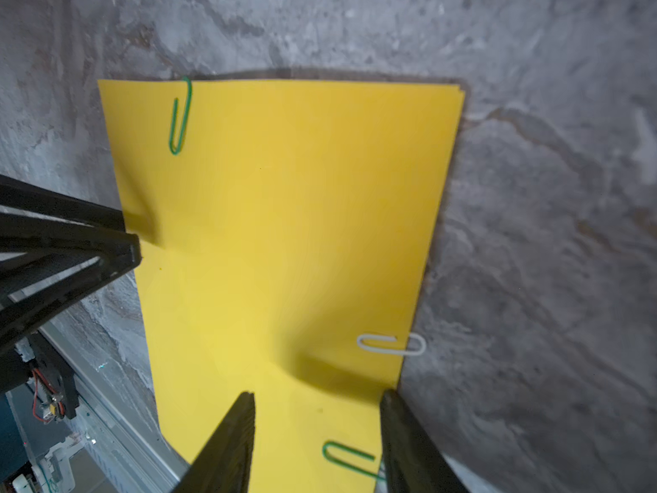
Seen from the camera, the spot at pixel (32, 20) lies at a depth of 15.0 centimeters.
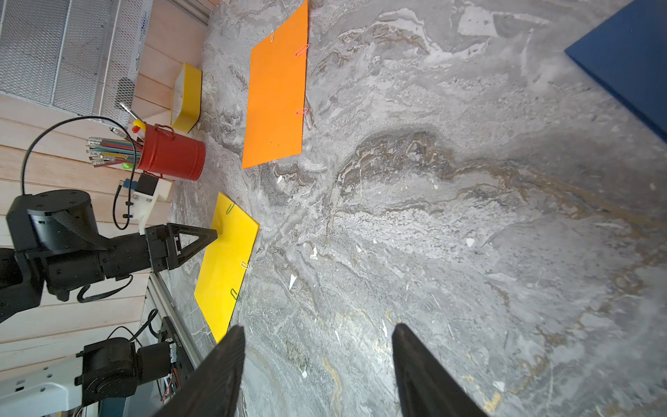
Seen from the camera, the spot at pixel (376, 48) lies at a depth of 25.1 centimeters.
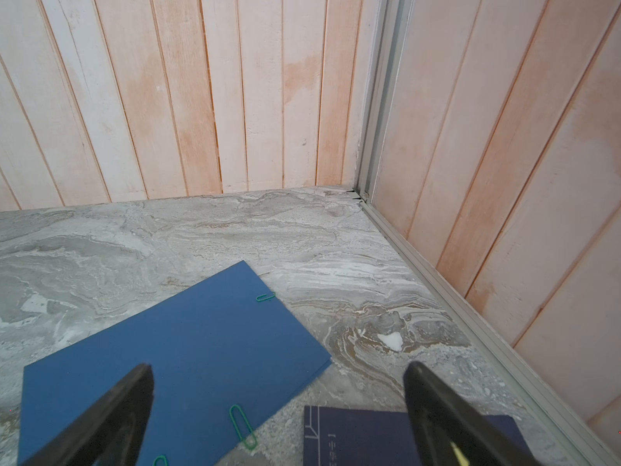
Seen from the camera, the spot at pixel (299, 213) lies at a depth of 43.2 centimeters.
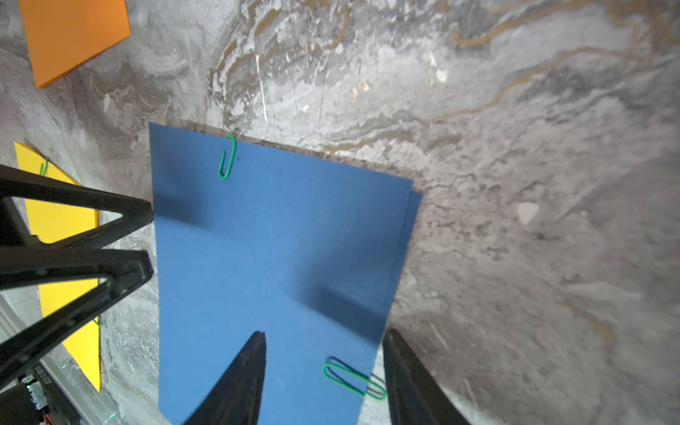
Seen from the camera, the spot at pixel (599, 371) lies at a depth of 6.9 centimeters.
